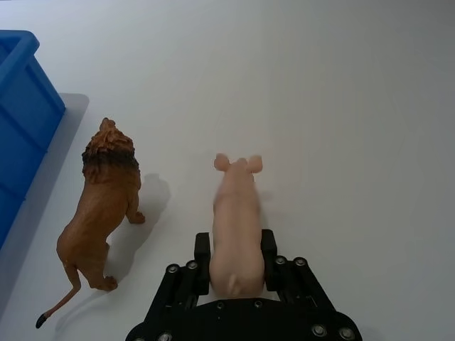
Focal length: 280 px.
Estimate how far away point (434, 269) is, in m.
0.179
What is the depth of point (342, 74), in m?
0.292
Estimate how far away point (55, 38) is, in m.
0.353
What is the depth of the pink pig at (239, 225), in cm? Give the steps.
Actual size ~ 2.8 cm
Opposite edges: (212, 225), (261, 225)
Size in the image = 261 - 212 = 49 px
Distance = focal length * actual size / size in the image = 280 * 2.8 / 49 = 16.0 cm
